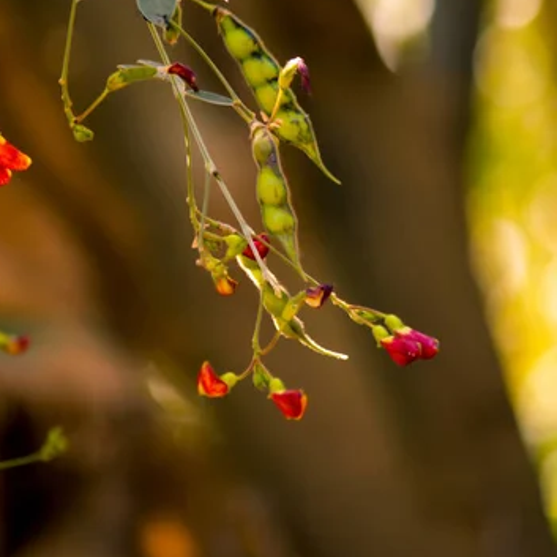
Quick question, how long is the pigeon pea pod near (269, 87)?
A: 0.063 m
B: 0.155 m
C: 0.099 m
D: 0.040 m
A
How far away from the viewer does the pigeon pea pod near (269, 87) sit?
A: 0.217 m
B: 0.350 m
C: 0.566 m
C
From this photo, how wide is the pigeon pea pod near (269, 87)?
0.011 m
